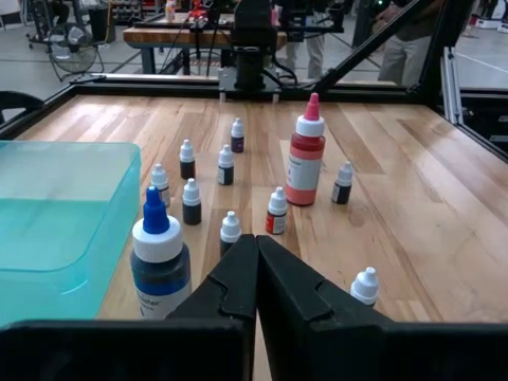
Which way should the wrist camera pan, right or left, to bring the blue-capped bottle at column 159, row 258 to the middle of the image? left
If the white cap at column 192, row 192 slid a bit leftward in the camera's view, would the room between it and the gripper become larger or smaller? larger
Treating the picture as a map oriented with south at the top, which is further south: the blue-capped bottle at column 159, row 258 or the red-topped bottle at column 307, row 142? the red-topped bottle
If a robot told to pick up whichever of the white cap at column 192, row 192 or the red-topped bottle at column 307, row 142 is on the right grabbed the wrong one, which did it grab? the white cap
